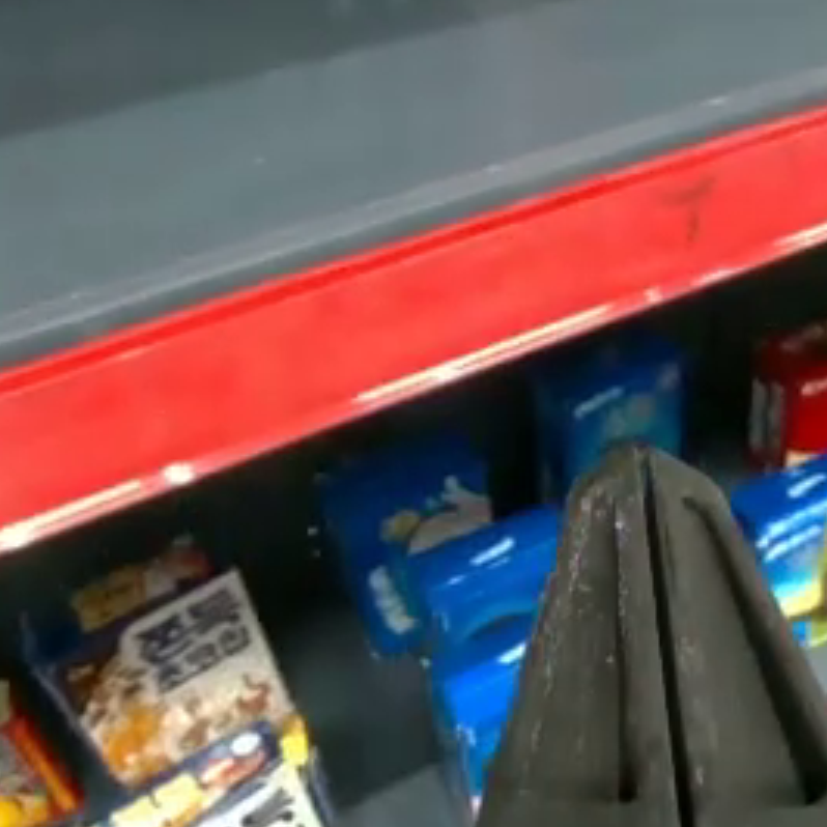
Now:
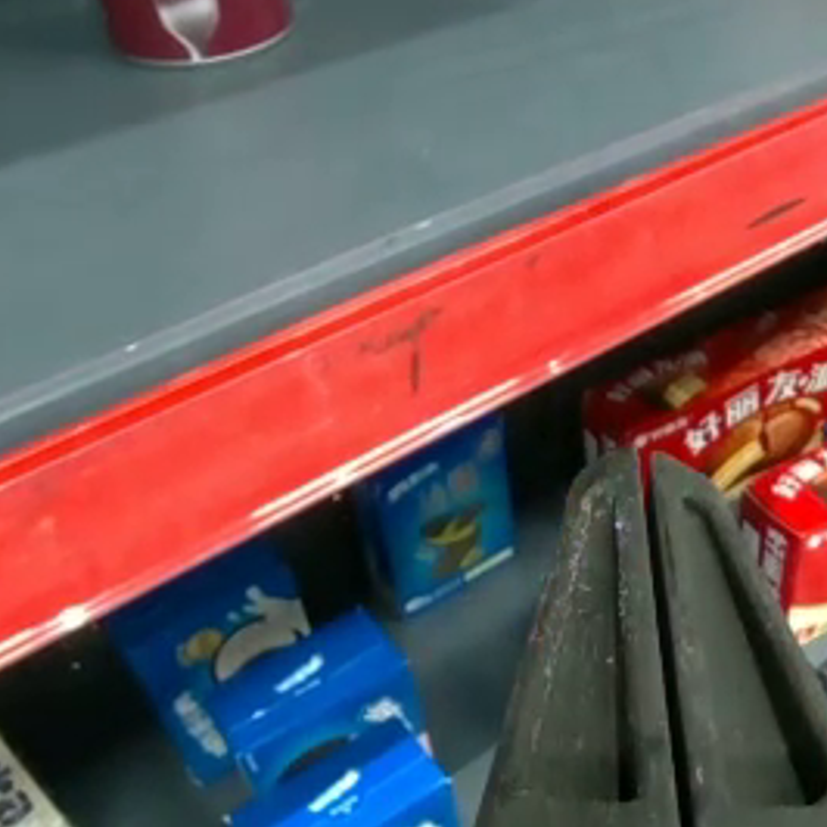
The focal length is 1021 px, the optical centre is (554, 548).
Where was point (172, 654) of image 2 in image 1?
[376, 528]
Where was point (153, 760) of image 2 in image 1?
[344, 628]
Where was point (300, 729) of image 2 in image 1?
[492, 596]
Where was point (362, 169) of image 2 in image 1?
[654, 63]
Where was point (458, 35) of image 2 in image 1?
out of view
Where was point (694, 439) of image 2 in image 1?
out of view
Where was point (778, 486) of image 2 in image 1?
out of view
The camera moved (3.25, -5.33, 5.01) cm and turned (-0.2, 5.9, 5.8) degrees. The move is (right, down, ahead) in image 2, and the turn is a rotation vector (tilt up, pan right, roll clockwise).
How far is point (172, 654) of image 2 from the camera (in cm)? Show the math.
Match in image 1: (376, 528)
Lens distortion: small
Without the rotation = (376, 528) rotated by (0.2, -5.9, -5.8) degrees = (264, 548)
Parallax in y = 548 − 654 = -106 px
Pixels from centre = 548 − 548 = 0 px
Depth = (focal length × move down − pixels from centre × move ahead) ÷ parallax = (1021 × (-5.33) − 0 × 5.01) ÷ (-106) = (-5441.93 − 0) ÷ (-106) = -5441.93 ÷ (-106) = 51.3 cm
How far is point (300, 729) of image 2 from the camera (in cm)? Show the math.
Match in image 1: (492, 596)
Lens distortion: small
Without the rotation = (492, 596) rotated by (0.2, -5.9, -5.8) degrees = (391, 604)
Parallax in y = 604 − 729 = -125 px
Pixels from centre = 604 − 548 = 56 px
Depth = (focal length × move down − pixels from centre × move ahead) ÷ parallax = (1021 × (-5.33) − 56 × 5.01) ÷ (-125) = (-5441.93 − 280.56) ÷ (-125) = -5722.49 ÷ (-125) = 45.8 cm
